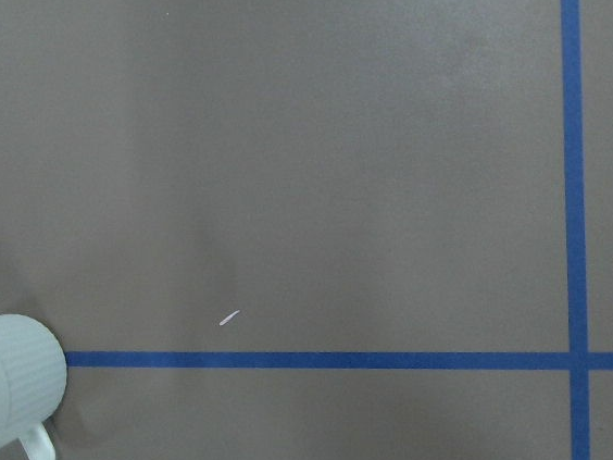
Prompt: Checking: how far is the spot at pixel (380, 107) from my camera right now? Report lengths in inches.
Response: 11.8 inches

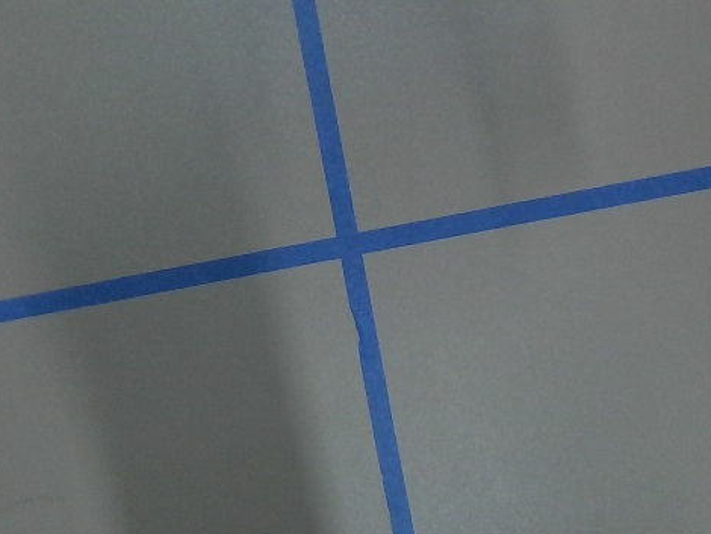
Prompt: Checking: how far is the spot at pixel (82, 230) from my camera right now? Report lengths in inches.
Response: 13.0 inches

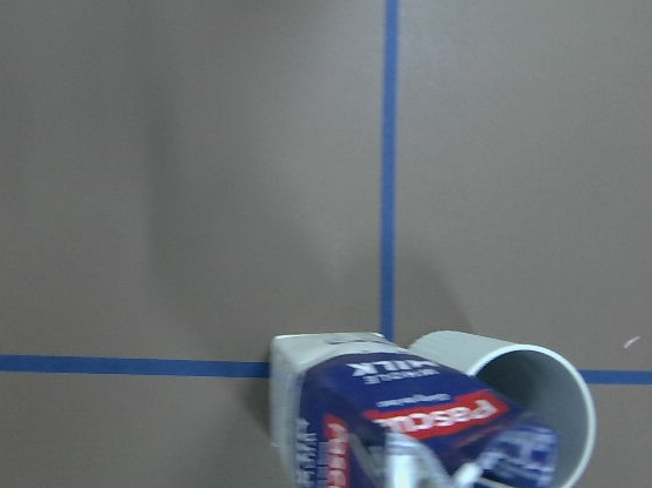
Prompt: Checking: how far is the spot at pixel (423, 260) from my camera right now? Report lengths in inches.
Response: 14.9 inches

